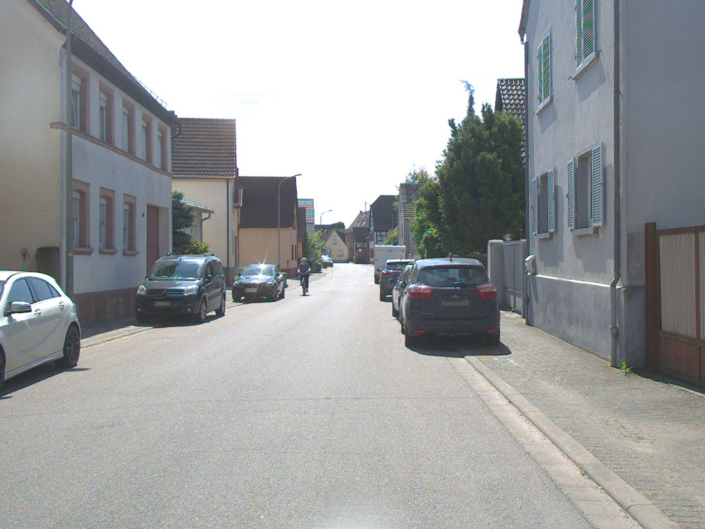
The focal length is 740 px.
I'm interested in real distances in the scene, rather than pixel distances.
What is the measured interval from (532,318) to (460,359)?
5422 millimetres

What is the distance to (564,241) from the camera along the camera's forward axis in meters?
13.8

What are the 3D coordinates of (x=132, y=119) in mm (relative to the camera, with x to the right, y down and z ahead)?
(-6839, -4300, 23185)

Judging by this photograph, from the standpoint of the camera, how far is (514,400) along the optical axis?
8376mm

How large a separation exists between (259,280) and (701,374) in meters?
23.8

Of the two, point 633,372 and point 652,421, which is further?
point 633,372

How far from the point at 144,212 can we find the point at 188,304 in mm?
5910

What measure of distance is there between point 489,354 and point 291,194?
57857 millimetres

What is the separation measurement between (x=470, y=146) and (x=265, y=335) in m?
14.0

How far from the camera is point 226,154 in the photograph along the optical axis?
160ft

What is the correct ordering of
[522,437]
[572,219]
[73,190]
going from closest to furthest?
[522,437], [572,219], [73,190]

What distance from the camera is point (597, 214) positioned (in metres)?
11.3

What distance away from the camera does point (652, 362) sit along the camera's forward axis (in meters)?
9.88

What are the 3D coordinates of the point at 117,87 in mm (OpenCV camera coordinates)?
(-6765, -4859, 21571)

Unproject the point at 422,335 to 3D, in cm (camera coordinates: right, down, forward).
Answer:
(132, 127, 1377)

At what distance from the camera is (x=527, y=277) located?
17.0 m

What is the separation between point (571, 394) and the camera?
336 inches

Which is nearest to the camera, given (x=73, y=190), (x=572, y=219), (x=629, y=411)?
(x=629, y=411)

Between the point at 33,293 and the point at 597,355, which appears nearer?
the point at 33,293

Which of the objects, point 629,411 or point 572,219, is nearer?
point 629,411

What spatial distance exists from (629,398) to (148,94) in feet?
77.2

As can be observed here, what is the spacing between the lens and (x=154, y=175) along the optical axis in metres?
25.1

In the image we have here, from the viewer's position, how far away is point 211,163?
157ft
